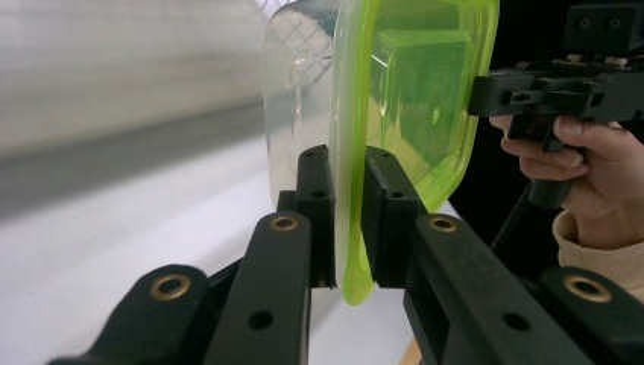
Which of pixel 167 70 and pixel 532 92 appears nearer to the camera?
pixel 532 92

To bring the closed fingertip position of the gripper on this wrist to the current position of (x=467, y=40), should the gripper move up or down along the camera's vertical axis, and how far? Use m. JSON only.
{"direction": "up", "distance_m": 0.080}

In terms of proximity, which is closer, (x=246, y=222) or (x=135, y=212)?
(x=135, y=212)

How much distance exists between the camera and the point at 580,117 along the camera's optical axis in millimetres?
207

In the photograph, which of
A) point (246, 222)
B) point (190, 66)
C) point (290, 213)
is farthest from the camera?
point (190, 66)

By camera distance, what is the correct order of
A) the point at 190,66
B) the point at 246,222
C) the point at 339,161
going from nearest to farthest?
the point at 339,161
the point at 246,222
the point at 190,66

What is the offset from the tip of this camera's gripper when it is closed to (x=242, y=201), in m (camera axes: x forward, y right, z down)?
(0.185, -0.076, 0.021)

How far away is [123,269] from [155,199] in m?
0.056

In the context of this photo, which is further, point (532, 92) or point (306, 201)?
point (532, 92)

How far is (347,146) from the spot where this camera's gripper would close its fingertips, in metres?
0.009

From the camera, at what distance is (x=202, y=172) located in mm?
282

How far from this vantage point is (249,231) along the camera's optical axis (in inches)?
11.17

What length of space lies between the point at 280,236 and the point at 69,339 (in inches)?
7.38

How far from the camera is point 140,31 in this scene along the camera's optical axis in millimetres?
307

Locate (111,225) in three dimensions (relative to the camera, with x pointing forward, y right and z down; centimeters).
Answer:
(22.0, -14.2, 2.9)

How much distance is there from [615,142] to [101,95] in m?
0.373

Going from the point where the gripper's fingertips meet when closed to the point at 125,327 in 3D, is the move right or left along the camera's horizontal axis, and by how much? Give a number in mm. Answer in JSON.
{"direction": "left", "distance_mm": 34}

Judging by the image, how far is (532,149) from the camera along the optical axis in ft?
0.828

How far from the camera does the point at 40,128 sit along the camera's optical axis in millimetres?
216

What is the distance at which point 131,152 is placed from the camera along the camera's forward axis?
252mm

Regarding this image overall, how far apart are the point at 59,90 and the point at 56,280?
137mm

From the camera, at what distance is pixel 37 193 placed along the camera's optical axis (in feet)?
0.667

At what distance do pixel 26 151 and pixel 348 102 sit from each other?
8.87 inches

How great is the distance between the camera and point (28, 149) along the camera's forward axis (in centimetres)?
20.9

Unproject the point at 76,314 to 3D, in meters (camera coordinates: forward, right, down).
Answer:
(0.188, -0.141, 0.075)

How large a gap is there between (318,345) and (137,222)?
0.562 ft

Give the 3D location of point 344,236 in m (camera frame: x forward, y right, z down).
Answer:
(0.112, 0.007, 0.018)
